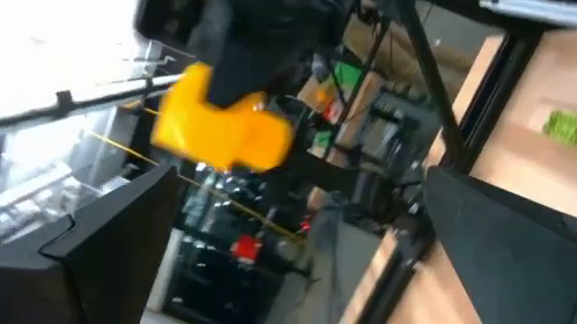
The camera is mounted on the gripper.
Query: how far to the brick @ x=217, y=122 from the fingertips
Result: I'd put it at 72 millimeters.
